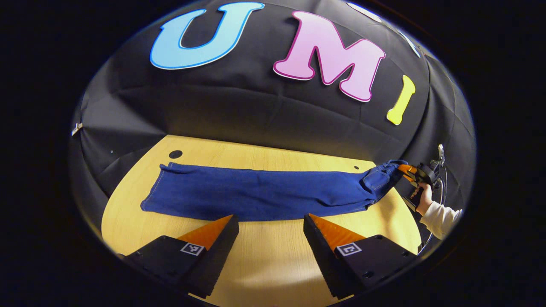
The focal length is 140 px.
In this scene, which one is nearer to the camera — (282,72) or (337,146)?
(282,72)

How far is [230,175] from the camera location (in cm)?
39.2

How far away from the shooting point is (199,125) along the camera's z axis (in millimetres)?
461

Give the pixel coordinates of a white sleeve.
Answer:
[442, 218]

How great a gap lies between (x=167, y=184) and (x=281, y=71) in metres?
0.491

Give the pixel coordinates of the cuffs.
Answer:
(155, 188)

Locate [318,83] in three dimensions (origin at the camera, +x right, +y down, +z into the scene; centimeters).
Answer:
(14.1, -24.8, 34.9)

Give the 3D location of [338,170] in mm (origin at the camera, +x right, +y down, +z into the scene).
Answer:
(283, 79, 533)

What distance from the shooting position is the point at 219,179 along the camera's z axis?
36.8 centimetres

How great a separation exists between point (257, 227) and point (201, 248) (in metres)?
0.234

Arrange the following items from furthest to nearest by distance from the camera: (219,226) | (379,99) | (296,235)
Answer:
1. (379,99)
2. (296,235)
3. (219,226)

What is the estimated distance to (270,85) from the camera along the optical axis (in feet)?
1.157

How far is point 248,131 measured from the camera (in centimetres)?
48.7

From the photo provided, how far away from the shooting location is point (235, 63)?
11.34 inches

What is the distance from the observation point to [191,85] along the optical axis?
0.321 m

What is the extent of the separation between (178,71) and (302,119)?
463 mm

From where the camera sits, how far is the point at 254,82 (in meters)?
0.340

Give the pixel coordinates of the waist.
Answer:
(383, 173)

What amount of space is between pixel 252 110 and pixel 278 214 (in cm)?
35.6

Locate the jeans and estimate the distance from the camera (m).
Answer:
(259, 193), 0.356 m

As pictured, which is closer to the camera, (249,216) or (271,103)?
(249,216)
